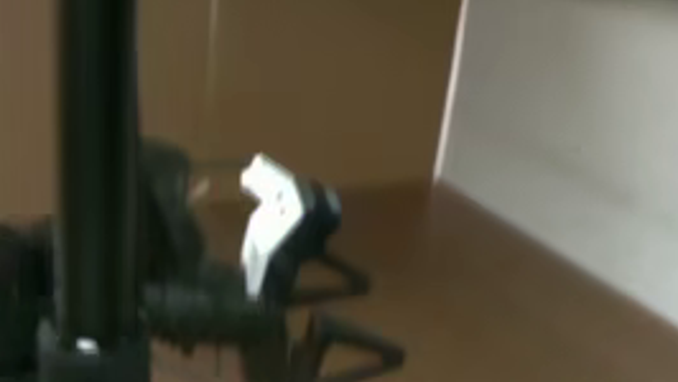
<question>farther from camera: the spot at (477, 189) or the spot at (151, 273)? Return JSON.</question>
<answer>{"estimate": "spot at (477, 189)"}</answer>
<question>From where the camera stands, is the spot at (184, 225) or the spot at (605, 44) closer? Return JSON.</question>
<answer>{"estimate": "spot at (184, 225)"}</answer>
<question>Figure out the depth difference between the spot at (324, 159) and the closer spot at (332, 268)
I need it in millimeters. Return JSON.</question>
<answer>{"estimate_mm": 653}</answer>
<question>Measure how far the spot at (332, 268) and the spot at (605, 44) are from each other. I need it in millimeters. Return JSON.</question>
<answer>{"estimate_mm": 614}</answer>
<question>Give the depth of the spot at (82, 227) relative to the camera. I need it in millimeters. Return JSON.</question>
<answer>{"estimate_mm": 257}</answer>
